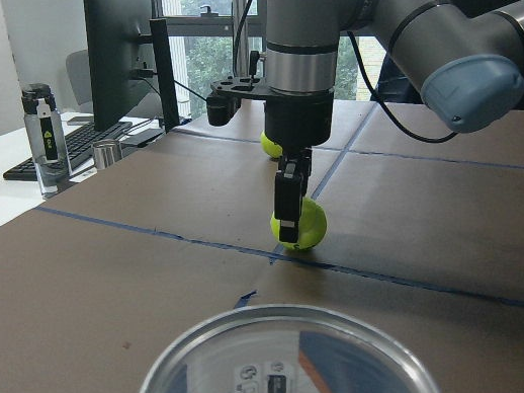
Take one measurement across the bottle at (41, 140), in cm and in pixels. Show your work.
Actual span ≈ 6.3 cm
Edges: (30, 143), (62, 136)
Span in pixels = √((62 - 30)² + (143 - 136)²) = 33 px
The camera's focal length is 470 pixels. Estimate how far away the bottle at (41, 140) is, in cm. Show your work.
Distance = focal length · actual span / span in pixels = 470 · 6.3 / 33 = 89.7 cm
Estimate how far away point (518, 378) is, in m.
0.39
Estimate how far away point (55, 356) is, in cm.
44.0
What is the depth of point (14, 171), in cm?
112.5
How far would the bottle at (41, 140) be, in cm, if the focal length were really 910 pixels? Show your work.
Distance = focal length · actual span / span in pixels = 910 · 6.3 / 33 = 173.7 cm
